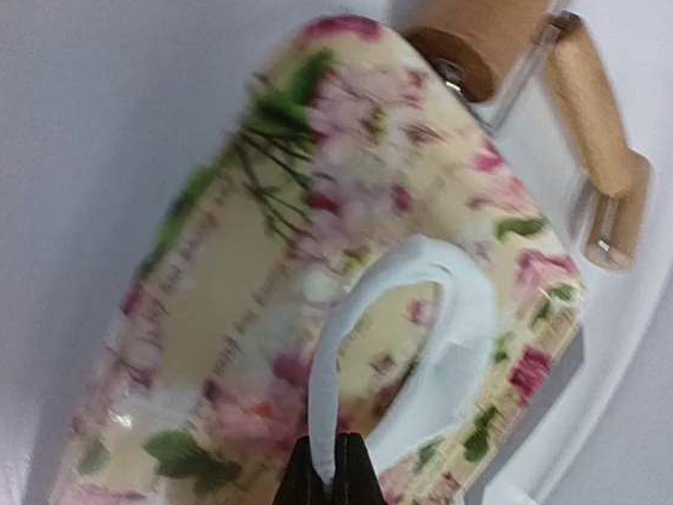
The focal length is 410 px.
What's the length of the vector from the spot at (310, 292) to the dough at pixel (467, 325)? Approximately 0.072 m
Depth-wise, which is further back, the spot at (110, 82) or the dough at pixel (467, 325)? The dough at pixel (467, 325)
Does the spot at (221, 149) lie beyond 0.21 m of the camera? No
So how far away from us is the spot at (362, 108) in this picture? Approximately 0.101 m
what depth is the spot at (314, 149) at Approximately 0.098 m
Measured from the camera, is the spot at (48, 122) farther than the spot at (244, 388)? No
